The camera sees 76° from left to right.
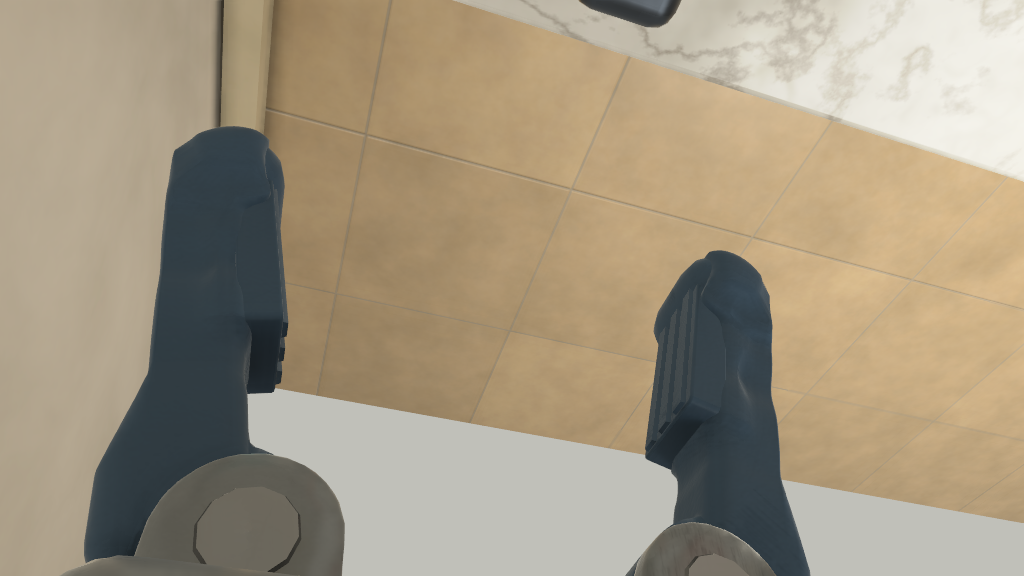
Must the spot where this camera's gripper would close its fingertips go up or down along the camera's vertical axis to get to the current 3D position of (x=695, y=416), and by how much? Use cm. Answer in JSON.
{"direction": "down", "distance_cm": 2.8}

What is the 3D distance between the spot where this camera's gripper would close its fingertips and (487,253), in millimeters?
1597

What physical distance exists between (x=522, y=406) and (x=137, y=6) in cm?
155.5

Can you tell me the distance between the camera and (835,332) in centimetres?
192.9

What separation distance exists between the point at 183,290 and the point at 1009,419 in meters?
2.78

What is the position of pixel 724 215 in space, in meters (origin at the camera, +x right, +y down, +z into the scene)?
(0.534, -0.182, 1.649)

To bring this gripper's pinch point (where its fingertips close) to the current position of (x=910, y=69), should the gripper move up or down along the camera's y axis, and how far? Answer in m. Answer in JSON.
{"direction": "up", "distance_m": 0.154}

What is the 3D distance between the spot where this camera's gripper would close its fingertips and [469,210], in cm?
151.9

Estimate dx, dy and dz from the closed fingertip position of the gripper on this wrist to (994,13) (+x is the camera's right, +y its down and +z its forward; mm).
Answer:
(346, -185, 342)

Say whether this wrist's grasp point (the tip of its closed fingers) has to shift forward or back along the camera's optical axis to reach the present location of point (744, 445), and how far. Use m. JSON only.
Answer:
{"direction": "back", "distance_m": 0.030}

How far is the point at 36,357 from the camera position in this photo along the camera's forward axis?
2.725 feet

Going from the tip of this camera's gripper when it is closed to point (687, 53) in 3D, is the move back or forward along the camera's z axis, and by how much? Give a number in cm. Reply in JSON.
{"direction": "forward", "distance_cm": 35.7}

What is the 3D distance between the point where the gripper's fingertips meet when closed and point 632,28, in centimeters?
39.7

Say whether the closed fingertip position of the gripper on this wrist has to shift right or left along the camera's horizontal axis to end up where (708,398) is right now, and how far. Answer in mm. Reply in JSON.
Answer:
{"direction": "right", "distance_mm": 33}

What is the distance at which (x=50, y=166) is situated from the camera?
0.76 m

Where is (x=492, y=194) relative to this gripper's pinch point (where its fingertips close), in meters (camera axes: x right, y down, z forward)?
(-0.043, -0.219, 1.475)

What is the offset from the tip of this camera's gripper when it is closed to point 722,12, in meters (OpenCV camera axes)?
(0.153, -0.185, 0.338)

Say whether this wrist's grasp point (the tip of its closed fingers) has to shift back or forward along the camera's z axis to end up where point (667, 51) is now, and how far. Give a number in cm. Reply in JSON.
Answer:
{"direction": "forward", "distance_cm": 35.6}

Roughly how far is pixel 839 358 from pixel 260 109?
1.75m

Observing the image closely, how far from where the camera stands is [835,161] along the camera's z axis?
1553mm
